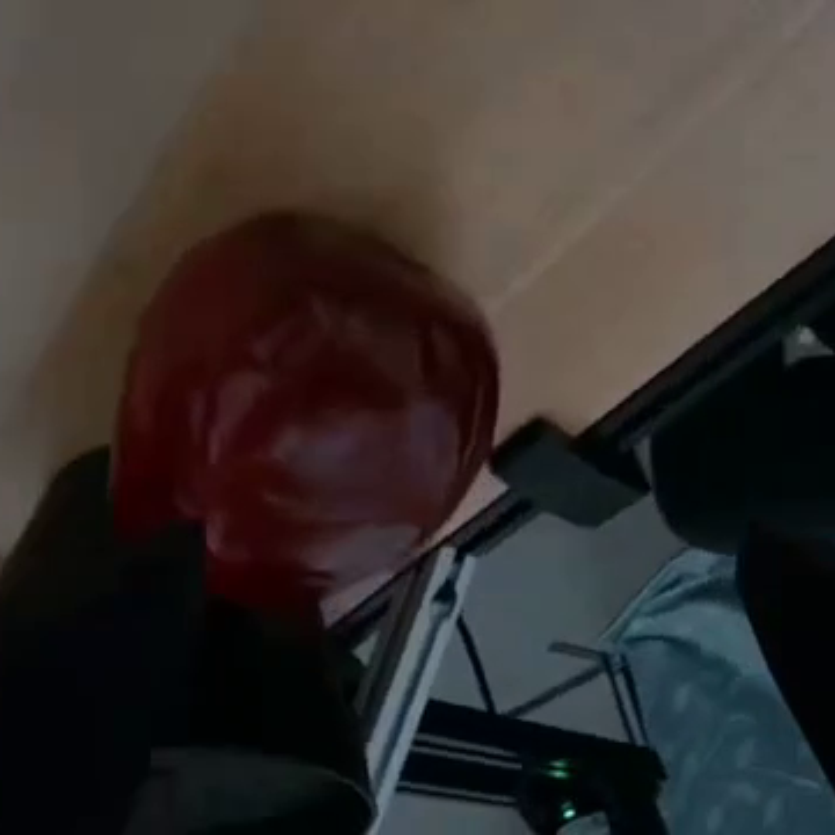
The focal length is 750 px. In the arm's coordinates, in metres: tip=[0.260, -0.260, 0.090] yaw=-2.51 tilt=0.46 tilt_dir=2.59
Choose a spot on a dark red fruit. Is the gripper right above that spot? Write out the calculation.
Dark red fruit: pixel (307, 397)
Where the gripper would land: (433, 381)
Gap right in the picture ≈ -0.023 m
Gap up in the picture ≈ 0.004 m
Picture right, in the arm's axes = (cos(yaw), sin(yaw)) = (cos(-2.51), sin(-2.51)) = (-0.807, -0.590)
Picture up, in the arm's axes = (-sin(yaw), cos(yaw)) = (0.590, -0.807)
Move = gap right × picture right + gap up × picture up = -0.023 × (-0.807, -0.590) + 0.004 × (0.590, -0.807) = (0.021, 0.010) m
Goal = tip + move = (0.260, -0.260) + (0.021, 0.010) = (0.281, -0.250) m
Length of the move = √(0.021² + 0.010²) = 0.023 m
Lined up (within 0.02 m)? 0.023 ≥ 0.02, so no
